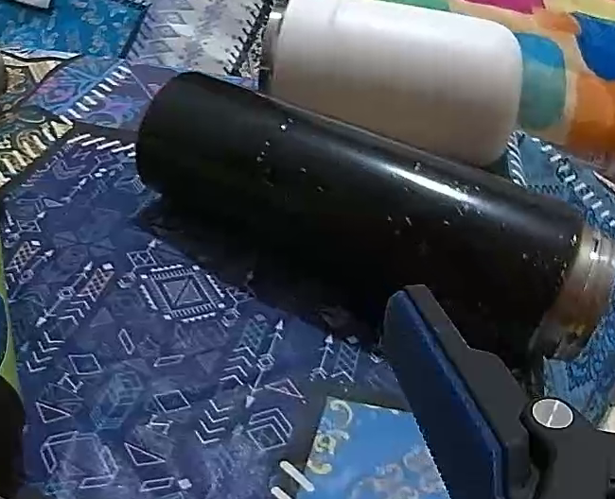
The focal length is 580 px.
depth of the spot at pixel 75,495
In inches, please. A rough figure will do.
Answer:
6
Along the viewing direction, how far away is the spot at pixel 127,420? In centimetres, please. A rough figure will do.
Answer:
19
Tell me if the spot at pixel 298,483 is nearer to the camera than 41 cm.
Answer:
Yes
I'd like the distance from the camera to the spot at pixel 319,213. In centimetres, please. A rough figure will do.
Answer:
22
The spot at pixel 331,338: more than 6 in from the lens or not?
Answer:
Yes
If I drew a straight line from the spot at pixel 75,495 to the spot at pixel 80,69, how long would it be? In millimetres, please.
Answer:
318
